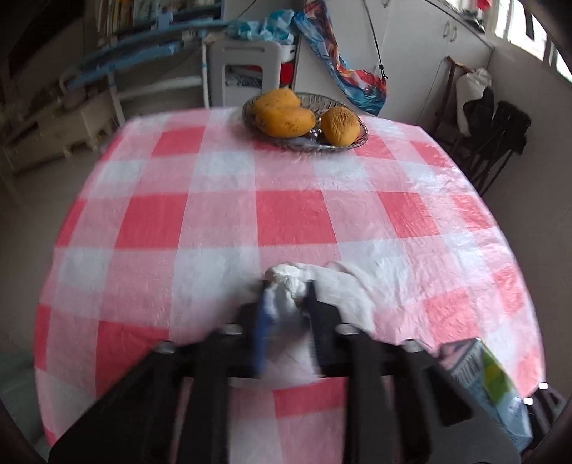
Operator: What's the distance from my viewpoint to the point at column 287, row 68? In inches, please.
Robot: about 33.0in
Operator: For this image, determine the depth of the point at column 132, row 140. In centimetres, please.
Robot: about 20.5cm
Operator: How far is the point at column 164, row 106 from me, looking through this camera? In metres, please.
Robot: about 1.076m
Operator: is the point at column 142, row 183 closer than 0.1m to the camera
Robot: no
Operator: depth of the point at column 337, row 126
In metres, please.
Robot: about 0.213m
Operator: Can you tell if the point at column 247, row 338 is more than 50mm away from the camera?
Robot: yes
